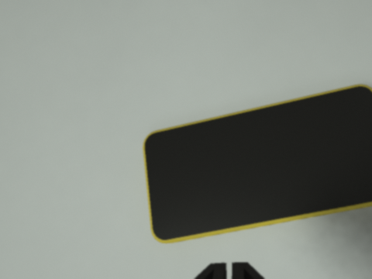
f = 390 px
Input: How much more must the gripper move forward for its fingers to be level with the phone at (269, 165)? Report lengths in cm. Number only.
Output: 10.5
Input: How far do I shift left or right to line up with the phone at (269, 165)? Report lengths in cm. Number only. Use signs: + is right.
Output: +2.3
